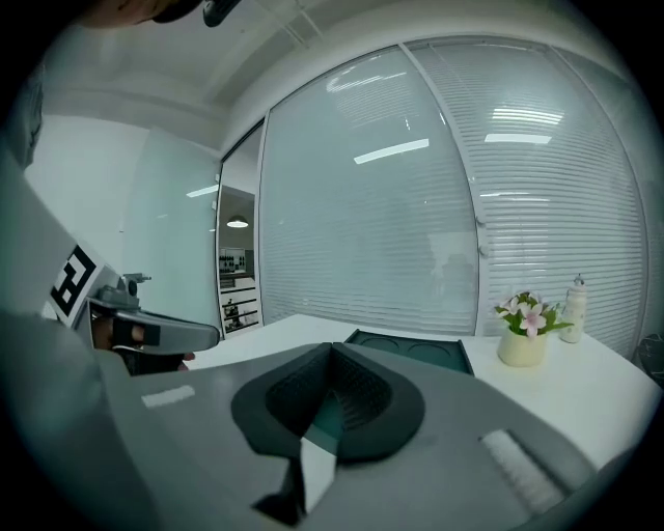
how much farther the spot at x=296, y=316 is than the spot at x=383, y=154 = 18.8 centimeters.
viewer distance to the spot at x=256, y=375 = 5.8 centimeters.
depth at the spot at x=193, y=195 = 129.3 centimeters.
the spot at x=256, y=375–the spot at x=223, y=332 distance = 206.6 centimeters.
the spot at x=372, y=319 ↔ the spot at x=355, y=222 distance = 40.3 centimeters.
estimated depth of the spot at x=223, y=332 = 153.4 centimeters.
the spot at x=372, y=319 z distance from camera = 60.1 centimeters.
